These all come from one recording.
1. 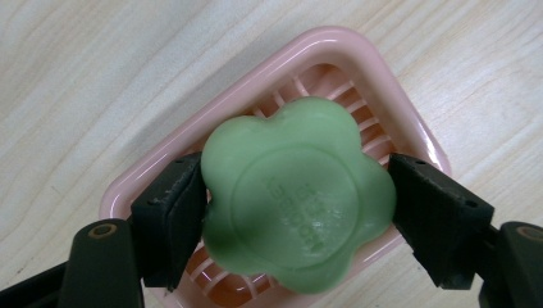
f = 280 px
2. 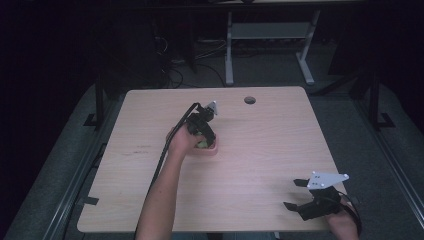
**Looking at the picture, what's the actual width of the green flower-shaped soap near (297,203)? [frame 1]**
approx. 2.0 inches

